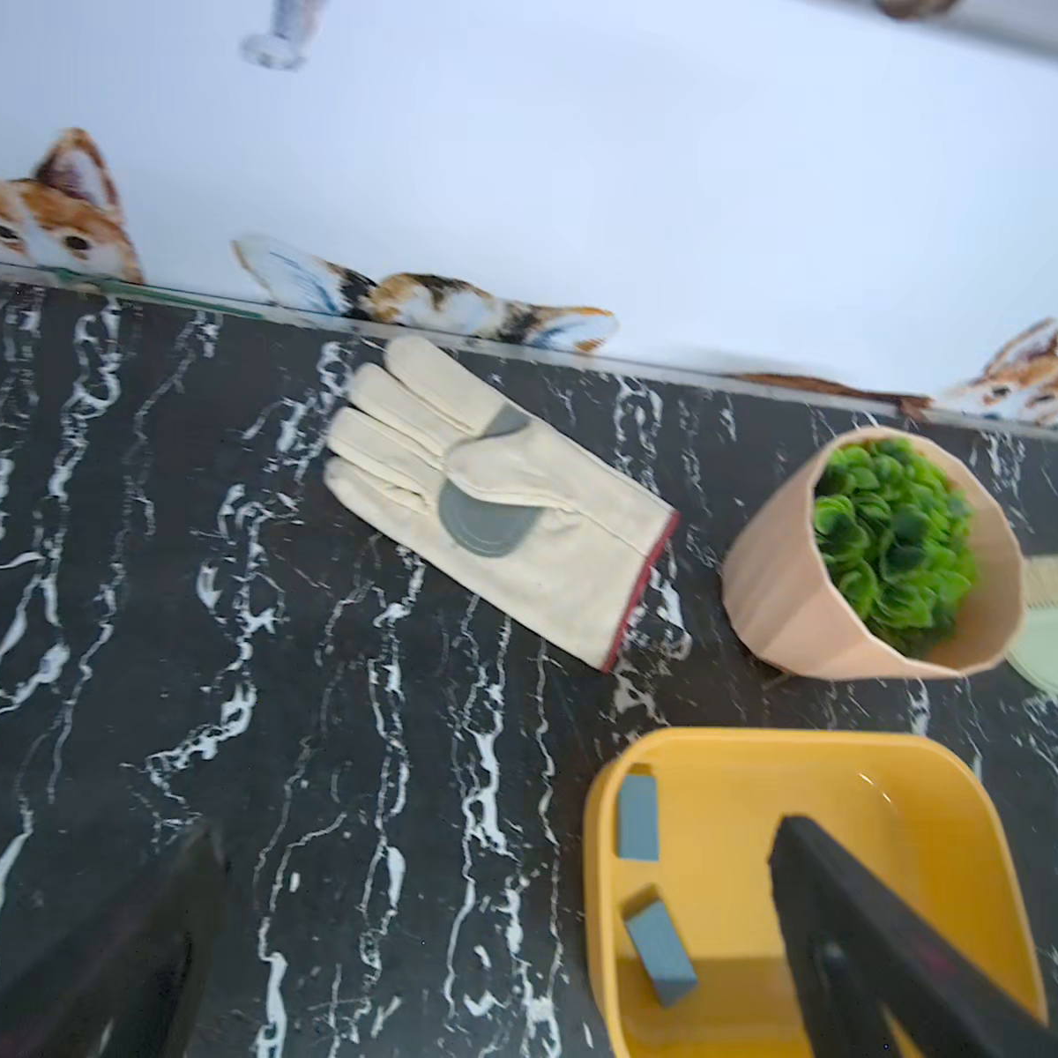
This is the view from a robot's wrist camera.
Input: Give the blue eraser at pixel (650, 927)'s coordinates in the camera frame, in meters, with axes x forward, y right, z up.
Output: [0.334, 0.082, -0.218]
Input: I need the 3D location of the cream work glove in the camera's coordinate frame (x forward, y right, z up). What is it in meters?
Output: [0.407, -0.034, 0.029]
